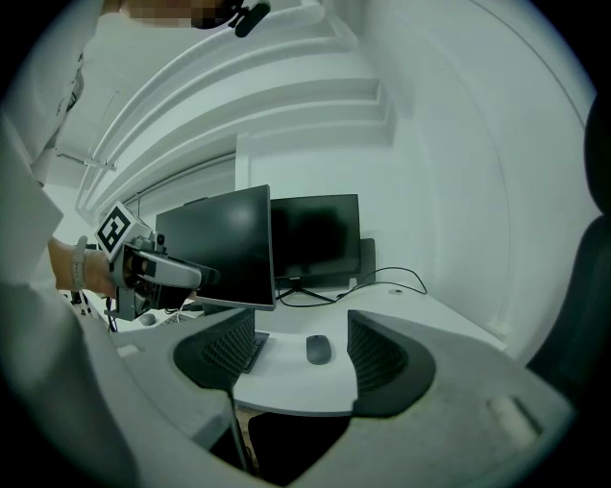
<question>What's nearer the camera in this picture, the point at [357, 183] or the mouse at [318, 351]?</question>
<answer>The mouse at [318, 351].</answer>
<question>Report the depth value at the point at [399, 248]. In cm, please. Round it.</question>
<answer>About 75 centimeters.</answer>
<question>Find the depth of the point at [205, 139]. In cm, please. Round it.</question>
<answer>About 85 centimeters.</answer>
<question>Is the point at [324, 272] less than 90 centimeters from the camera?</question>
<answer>Yes.</answer>
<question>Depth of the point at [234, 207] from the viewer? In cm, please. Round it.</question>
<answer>About 37 centimeters.</answer>
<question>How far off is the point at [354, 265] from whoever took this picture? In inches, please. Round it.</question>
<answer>About 26 inches.</answer>
